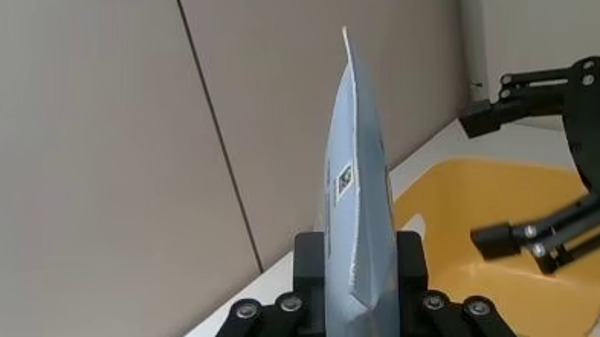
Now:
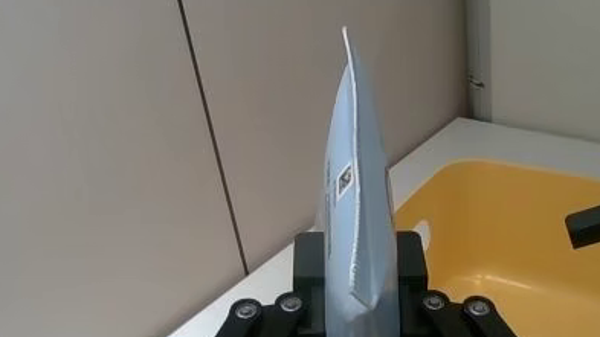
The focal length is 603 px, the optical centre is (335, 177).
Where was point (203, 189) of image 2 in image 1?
[216, 194]
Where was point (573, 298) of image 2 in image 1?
[560, 280]
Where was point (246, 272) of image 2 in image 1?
[260, 269]
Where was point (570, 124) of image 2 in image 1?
hidden
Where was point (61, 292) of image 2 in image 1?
[93, 290]
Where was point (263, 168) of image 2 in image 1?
[270, 173]
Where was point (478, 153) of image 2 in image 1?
[477, 150]
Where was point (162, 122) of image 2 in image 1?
[175, 136]
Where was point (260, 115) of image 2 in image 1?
[265, 124]
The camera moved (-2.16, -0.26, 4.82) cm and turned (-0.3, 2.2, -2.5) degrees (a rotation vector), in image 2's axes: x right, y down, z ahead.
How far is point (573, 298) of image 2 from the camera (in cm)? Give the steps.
Same point in image 1: (560, 280)
Lens distortion: small
With the camera's turn undone = (560, 280) rotated by (0.3, -2.2, 2.5) degrees = (529, 284)
Parallax in x = 529 - 573 = -44 px
Pixels from centre = 529 - 335 = 194 px
Depth = (focal length × move right - pixels from centre × move ahead) / parallax = (603 × (-2.16) - 194 × 4.82) / (-44) = (-1302.48 - 935.08) / (-44) = -2237.56 / (-44) = 50.9 cm
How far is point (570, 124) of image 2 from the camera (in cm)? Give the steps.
Same point in image 1: hidden, so can't triangulate
Depth by eye ≈ 80.6 cm
